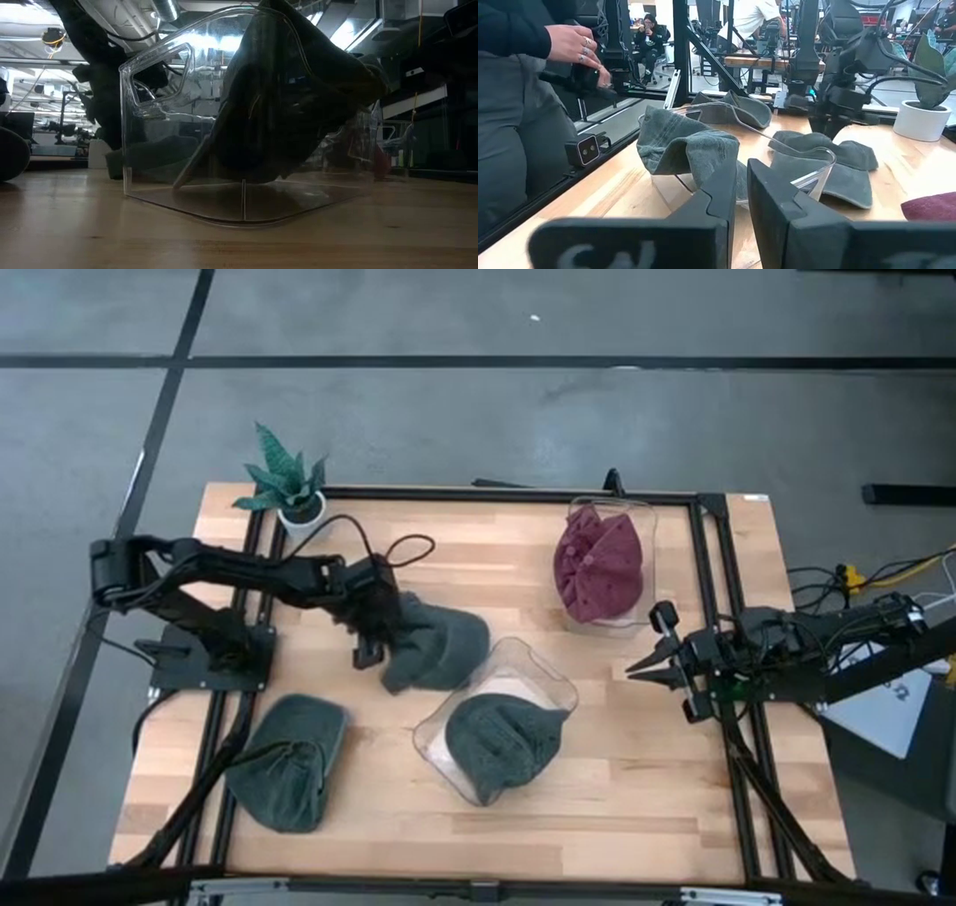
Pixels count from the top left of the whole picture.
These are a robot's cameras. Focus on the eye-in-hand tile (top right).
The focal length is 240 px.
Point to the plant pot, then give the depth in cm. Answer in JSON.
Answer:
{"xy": [920, 119], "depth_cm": 59.3}

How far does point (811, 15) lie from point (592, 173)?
62.7 cm

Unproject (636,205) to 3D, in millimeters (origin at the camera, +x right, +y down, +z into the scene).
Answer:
(-115, 102, 346)

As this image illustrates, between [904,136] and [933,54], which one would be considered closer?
[933,54]

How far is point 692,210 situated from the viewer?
6.3 centimetres

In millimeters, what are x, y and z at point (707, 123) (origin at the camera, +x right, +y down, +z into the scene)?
(-25, -32, 660)

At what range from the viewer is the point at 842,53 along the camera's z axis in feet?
1.41

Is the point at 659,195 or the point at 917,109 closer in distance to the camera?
the point at 659,195

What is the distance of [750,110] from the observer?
0.71 metres

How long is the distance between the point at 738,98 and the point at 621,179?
0.46m

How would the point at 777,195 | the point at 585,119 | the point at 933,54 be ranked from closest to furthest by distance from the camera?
1. the point at 777,195
2. the point at 933,54
3. the point at 585,119

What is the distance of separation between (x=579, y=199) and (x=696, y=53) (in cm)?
59.8

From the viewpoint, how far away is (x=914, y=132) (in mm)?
613

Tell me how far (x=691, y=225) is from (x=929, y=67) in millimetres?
719

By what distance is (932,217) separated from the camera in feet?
1.09

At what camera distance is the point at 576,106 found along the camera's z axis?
319.4cm

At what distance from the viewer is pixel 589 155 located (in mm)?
432

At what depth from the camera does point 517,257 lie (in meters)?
0.27
